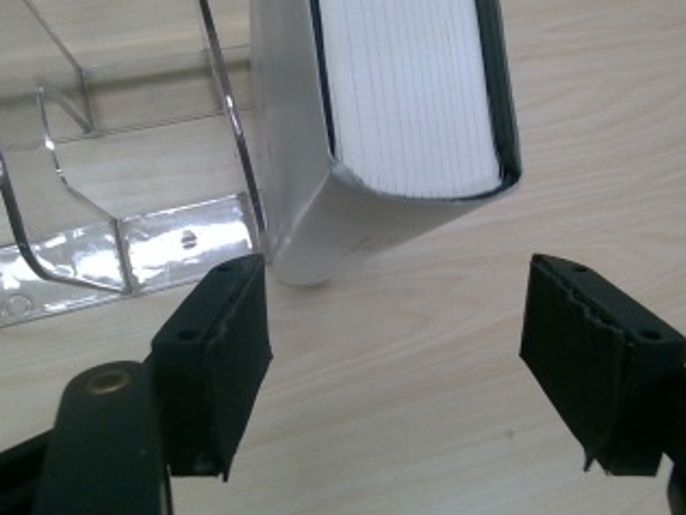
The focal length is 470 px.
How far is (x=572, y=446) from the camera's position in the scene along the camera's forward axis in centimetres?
31.8

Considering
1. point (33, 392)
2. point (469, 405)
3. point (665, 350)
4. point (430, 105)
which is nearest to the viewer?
point (665, 350)

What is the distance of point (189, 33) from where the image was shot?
0.988ft

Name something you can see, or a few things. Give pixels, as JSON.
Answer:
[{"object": "clear acrylic holder", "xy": [107, 216]}]

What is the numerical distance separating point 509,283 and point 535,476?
0.130m

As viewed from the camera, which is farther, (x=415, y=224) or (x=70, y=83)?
(x=70, y=83)

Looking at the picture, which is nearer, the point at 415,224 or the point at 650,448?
the point at 650,448

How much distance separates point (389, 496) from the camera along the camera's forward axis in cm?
29.4

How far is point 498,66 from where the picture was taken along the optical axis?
0.310 feet

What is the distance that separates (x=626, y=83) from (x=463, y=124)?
34.5 cm

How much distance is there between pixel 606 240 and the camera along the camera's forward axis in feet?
1.111

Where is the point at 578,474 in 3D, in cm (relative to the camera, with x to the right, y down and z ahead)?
(16.1, 14.9, 31.7)

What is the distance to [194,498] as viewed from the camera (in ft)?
0.902

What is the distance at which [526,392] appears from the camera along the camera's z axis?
1.037 feet

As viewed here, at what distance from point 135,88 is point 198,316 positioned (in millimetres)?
263

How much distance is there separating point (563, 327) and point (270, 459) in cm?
24.1

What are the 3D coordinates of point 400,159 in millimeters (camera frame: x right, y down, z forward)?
(11, -18, 88)

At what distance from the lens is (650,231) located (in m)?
0.346
